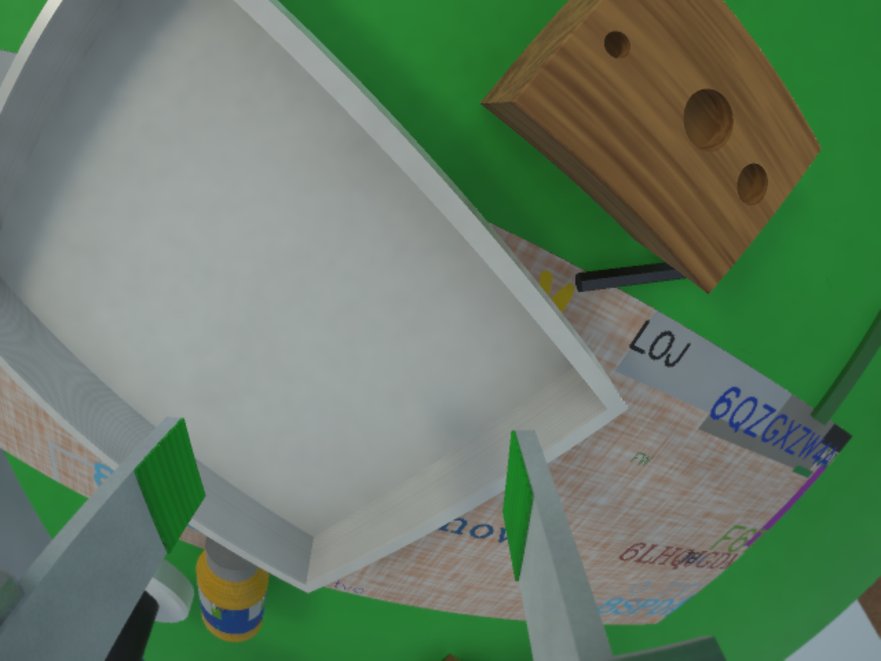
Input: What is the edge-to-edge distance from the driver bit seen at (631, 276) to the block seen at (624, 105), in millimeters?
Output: 8 mm
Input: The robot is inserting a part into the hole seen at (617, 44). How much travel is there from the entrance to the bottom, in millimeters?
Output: 5 mm
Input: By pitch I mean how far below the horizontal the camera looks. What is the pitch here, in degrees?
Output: 62 deg
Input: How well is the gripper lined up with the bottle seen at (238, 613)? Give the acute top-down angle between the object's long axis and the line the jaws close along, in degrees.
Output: 71 deg
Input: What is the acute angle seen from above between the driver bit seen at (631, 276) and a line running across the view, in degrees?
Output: 7 deg
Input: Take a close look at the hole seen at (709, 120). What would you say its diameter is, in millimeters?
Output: 16 mm
